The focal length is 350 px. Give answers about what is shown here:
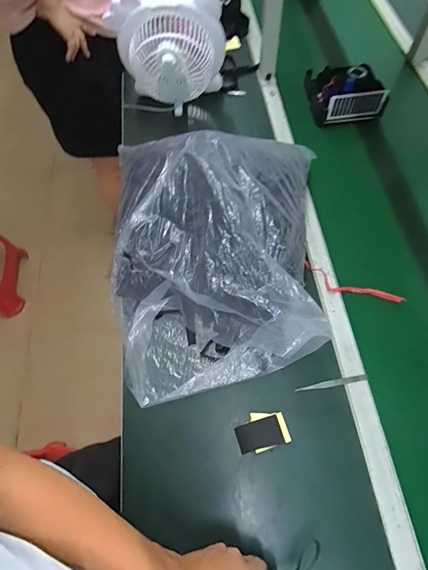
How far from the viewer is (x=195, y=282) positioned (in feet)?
1.914

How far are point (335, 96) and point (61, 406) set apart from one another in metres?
1.433

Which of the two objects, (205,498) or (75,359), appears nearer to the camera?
(205,498)

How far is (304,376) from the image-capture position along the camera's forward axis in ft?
2.059

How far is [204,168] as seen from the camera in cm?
64.9

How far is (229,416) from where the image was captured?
0.601 meters

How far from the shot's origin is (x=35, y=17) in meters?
0.858

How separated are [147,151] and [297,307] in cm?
50.2

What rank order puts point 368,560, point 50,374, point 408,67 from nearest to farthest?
point 368,560
point 408,67
point 50,374

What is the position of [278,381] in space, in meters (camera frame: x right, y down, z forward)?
(0.115, 0.173, 0.621)

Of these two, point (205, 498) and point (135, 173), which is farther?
point (135, 173)

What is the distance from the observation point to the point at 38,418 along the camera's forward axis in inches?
53.56

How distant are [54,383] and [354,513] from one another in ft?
4.094

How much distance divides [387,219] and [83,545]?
0.836 metres

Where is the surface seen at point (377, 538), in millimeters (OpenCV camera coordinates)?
(239, 371, 508)

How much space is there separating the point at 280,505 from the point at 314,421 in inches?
5.46

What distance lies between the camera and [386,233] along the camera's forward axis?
0.829 m

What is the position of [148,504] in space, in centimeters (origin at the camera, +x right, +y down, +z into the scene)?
(-10.3, 34.4, 54.3)

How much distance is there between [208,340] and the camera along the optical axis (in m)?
0.668

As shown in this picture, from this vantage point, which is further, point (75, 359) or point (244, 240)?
point (75, 359)

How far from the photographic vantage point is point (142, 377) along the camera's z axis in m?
0.640

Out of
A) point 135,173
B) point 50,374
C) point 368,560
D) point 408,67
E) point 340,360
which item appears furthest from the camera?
point 50,374

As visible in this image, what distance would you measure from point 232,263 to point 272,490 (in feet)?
1.199
